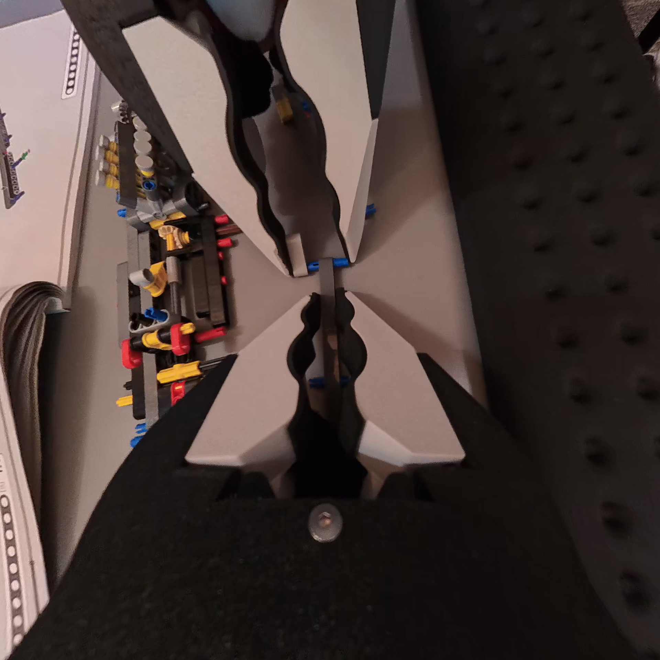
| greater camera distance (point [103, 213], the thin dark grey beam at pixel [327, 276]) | Point [103, 213] |
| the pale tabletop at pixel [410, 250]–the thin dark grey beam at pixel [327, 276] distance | 4.9 cm |
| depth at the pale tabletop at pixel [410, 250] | 15.2 cm |
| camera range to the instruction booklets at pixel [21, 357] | 14.6 cm |
